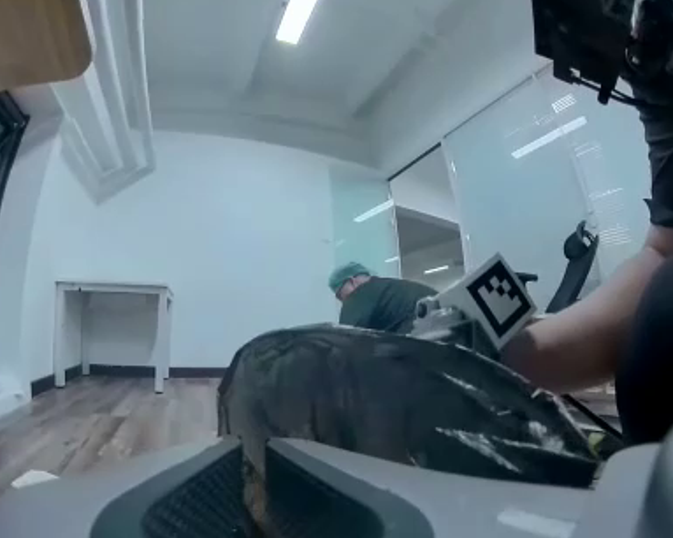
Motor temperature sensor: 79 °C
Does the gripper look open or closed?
It looks open.
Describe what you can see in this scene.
The view shows a room with white walls, a wood-look floor and glass partitions, with a small white table standing near the far wall. A large, dark, shiny object fills the area just in front of the gripper. Someone in a green head covering is bent over behind it, and another person's arm is visible on the right.
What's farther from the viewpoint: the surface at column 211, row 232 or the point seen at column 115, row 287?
The surface at column 211, row 232 is deeper.
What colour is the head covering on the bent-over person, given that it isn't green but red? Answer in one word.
Green
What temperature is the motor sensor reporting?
The motor temperature sensor reads 79 °C.
